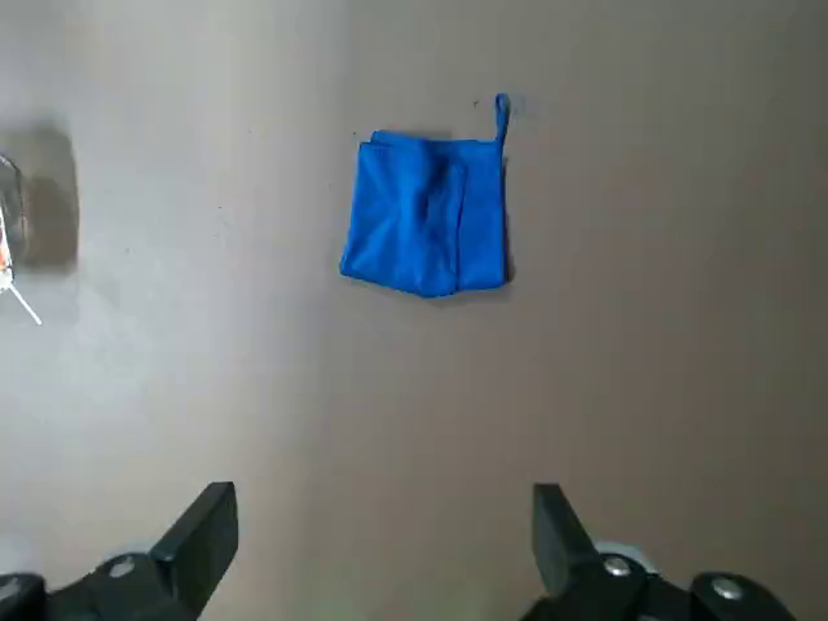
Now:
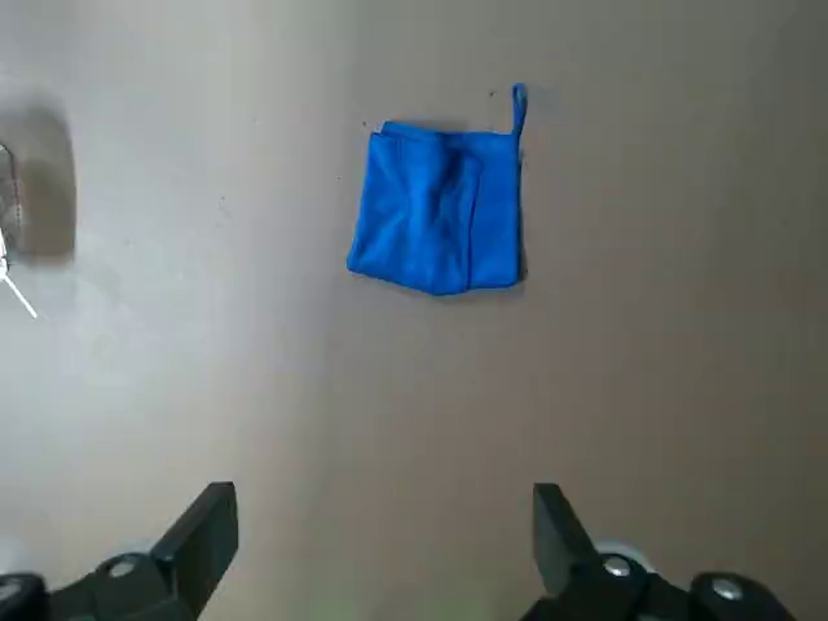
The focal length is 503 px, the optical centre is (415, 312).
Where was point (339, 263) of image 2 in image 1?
[332, 268]
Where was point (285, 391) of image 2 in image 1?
[281, 394]
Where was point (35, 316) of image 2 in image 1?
[39, 323]
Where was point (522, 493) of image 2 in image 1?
[519, 494]
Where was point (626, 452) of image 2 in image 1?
[617, 449]
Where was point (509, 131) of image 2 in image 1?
[492, 138]
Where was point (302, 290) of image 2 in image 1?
[296, 295]
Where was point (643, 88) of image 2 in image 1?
[622, 95]
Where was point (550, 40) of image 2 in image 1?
[531, 51]
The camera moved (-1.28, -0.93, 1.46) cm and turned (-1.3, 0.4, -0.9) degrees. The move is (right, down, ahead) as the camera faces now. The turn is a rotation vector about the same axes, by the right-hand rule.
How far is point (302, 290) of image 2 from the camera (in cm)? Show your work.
In image 1: (296, 295)
Lens distortion: small
Without the rotation = (296, 295) rotated by (1.3, -0.4, 0.9) degrees = (293, 282)
Parallax in x = 293 - 302 = -9 px, too small to triangulate
Depth by eye ≈ 50.7 cm
